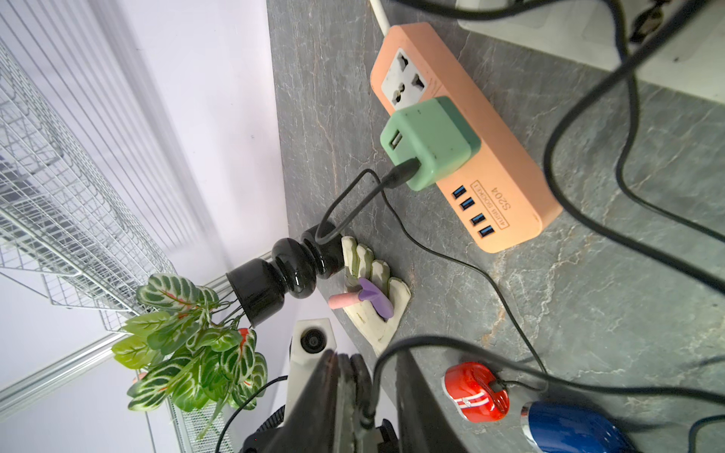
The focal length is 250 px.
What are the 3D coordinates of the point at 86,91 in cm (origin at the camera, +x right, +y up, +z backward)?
(-36.5, 15.7, -33.3)

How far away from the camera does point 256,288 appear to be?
378 mm

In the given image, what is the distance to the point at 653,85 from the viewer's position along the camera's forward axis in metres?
0.111

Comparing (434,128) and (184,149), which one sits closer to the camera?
(434,128)

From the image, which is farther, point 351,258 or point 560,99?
point 351,258

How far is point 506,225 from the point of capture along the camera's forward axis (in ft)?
0.528

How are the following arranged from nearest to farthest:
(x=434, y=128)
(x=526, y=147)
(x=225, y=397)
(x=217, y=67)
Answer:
(x=434, y=128) → (x=526, y=147) → (x=225, y=397) → (x=217, y=67)

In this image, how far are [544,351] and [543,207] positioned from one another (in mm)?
136

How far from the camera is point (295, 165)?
49.1 centimetres

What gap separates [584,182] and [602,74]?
0.052 m

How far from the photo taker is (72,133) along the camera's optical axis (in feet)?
1.150

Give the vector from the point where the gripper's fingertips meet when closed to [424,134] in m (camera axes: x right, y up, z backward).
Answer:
(0.031, 0.093, -0.040)

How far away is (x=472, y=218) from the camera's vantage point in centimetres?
18.0

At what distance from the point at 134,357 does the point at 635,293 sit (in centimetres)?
43.7

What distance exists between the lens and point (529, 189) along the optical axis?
0.148 metres

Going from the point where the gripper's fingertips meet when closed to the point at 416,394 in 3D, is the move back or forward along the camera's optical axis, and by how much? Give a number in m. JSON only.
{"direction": "back", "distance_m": 0.026}

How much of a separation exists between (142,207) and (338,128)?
413 mm

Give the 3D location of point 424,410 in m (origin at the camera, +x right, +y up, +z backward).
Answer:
(0.015, -0.045, -0.064)

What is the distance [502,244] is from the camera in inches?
6.65

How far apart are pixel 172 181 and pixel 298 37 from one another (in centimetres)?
34.8

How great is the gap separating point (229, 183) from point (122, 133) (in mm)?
189

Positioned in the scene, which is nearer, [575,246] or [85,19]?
[575,246]

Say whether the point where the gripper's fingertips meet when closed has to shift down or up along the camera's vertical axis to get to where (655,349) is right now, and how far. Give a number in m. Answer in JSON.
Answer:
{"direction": "down", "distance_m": 0.022}

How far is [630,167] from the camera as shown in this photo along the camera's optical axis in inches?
5.04

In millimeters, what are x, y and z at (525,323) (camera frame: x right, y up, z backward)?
(137, -82, -216)

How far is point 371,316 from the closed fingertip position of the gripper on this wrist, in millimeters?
369

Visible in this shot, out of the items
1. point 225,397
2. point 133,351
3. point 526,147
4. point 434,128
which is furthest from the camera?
point 225,397
